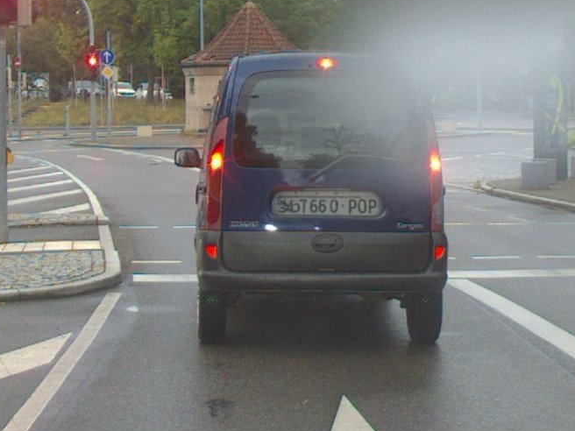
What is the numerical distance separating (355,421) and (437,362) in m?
0.61

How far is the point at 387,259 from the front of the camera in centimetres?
877

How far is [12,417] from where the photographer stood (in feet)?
23.7

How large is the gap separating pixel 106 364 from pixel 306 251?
4.46 feet

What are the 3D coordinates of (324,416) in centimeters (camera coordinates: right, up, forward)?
(23, -116, 874)

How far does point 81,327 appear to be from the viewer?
9.92 meters

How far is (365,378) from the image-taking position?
320 inches

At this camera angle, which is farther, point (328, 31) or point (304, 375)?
point (328, 31)

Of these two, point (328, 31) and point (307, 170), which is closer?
point (307, 170)

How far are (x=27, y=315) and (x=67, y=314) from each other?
0.97 feet

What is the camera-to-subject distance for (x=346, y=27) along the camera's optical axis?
256ft

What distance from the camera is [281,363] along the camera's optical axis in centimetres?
858

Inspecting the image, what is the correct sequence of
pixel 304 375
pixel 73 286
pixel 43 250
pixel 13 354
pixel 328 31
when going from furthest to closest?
pixel 328 31 > pixel 43 250 > pixel 73 286 > pixel 13 354 > pixel 304 375

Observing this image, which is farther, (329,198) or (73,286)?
(73,286)

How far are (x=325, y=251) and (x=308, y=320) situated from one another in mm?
1152

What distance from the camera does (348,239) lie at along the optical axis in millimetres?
8768

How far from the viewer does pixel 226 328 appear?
9069 millimetres

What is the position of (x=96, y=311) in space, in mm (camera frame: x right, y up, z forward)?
(-1416, -679, 10653)

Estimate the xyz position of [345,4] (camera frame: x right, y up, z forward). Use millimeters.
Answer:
(3276, 11285, 79115)

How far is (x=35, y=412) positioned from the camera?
7.22 m

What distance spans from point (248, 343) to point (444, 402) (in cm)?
179

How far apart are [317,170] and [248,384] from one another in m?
1.48

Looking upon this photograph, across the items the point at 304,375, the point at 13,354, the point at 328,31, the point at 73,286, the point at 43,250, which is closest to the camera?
the point at 304,375
